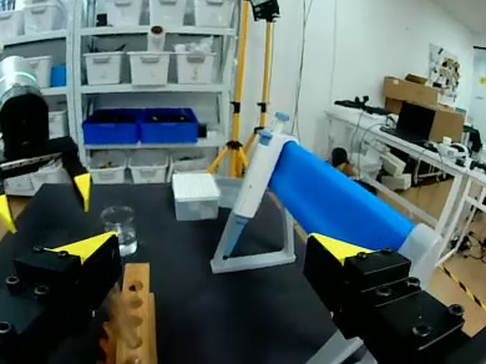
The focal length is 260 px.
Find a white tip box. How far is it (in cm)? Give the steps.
Location: (197, 195)
Opposite edges: (175, 196), (219, 196)
Size in the image = 219 - 175 = 44 px
Real size ≈ 10.3 cm
Distance = focal length × real size / size in the image = 260 × 10.3 / 44 = 60.9 cm
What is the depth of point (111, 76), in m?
1.724
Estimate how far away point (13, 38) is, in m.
1.430
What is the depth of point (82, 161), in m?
1.832
